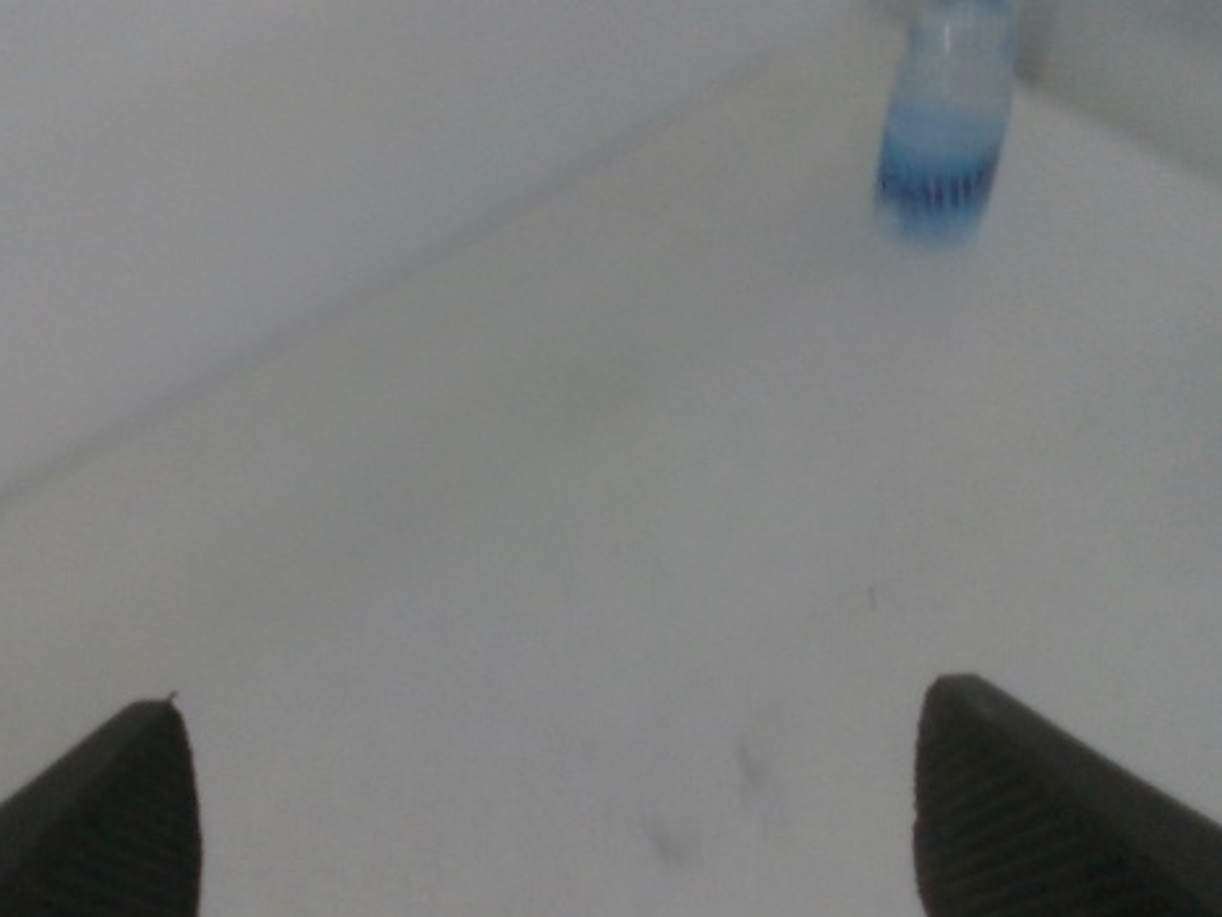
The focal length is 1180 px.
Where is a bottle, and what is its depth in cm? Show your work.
Pixel: (951, 92)
Edge pixels: (888, 107), (1006, 126)
Span in pixels = √((1006 − 888)² + (126 − 107)²) = 120 px
Actual span ≈ 6.6 cm
Depth = focal length × actual span ÷ span in pixels = 1180 × 6.6 ÷ 120 = 64.9 cm
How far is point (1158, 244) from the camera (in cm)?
67.0
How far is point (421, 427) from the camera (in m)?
0.666
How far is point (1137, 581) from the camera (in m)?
0.543
